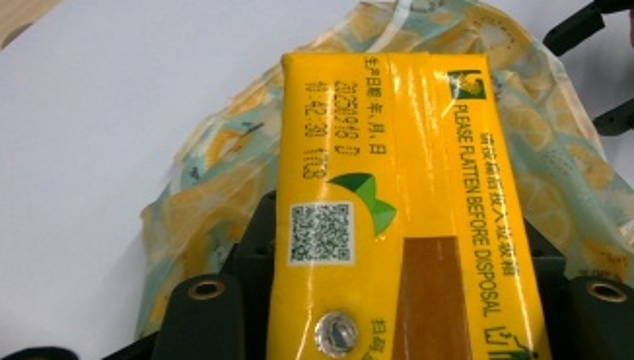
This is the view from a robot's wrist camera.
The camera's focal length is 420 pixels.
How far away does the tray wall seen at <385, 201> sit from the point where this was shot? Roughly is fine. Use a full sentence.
No tray wall in view, so I can't say.
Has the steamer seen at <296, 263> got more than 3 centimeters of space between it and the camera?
I can't see the steamer here.
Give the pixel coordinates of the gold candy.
I can't spot any gold candy.
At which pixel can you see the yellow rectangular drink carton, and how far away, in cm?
<401, 232>, 7 centimeters
